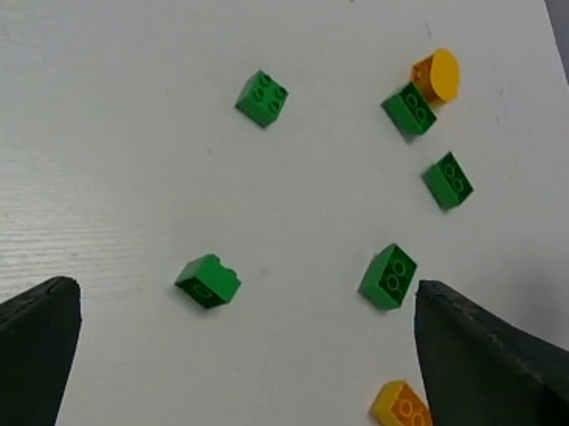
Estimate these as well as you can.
If the green brick at column 389, row 276 drifted to the right in the image, would it gain clearance from the green lego at column 262, row 98?
yes
If a reach ended at the green lego at column 262, row 98 instead of the yellow brick at column 399, row 411, which way must the arm go to fix it, right or left?
right
Where, left or right, would the yellow brick at column 399, row 411 be in a top-bottom flipped copy of the picture?
right
